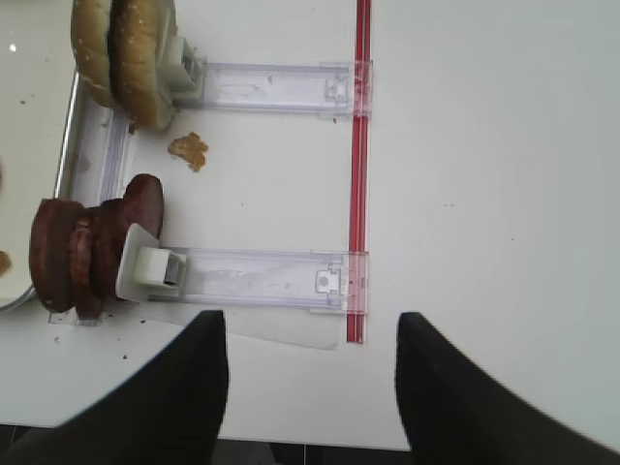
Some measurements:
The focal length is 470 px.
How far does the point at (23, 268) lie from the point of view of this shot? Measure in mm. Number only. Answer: 300
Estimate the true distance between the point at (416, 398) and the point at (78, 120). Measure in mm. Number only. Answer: 295
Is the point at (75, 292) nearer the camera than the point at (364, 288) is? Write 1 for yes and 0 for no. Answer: 1
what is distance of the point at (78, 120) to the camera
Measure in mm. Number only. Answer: 314
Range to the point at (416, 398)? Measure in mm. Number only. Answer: 101
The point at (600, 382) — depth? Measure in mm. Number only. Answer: 278
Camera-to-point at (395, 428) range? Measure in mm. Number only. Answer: 274
